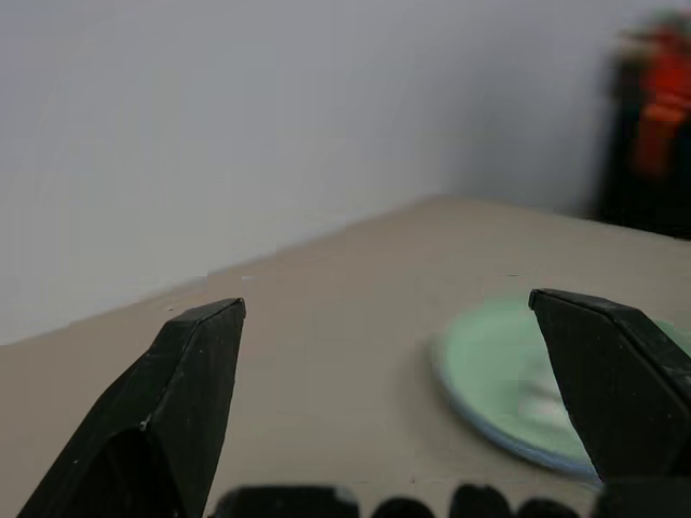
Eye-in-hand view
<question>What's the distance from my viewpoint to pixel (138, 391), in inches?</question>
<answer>The depth is 2.5 inches.</answer>
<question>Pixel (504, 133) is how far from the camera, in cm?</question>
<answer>Around 91.5 centimetres.</answer>
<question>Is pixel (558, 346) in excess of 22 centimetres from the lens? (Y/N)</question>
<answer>N</answer>
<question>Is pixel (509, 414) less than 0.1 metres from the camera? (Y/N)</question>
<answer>N</answer>
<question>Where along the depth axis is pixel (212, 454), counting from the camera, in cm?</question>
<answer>Approximately 7.8 centimetres.</answer>
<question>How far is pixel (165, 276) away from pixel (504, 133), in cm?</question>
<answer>About 74.2 centimetres.</answer>
